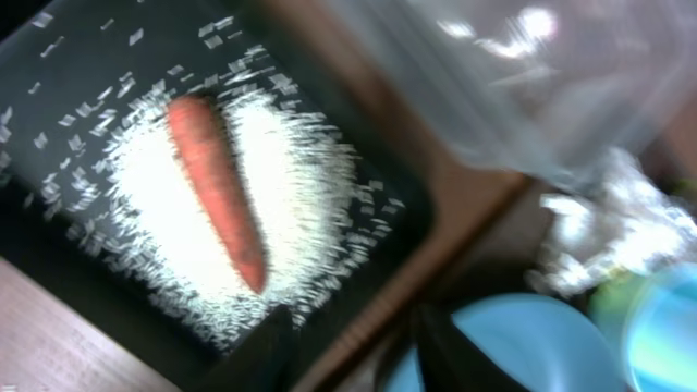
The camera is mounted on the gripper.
Input: If this photo were printed on thin paper and viewed from the printed side, on which side would the carrot be: left or right?
Output: left
Input: From the camera's view, to which side is the carrot displaced from the gripper, left or right?
Output: left
Input: If the left and right halves of the photo were swapped, would the part of the light-blue bowl located at 530,332 end up in the left half?
Output: yes
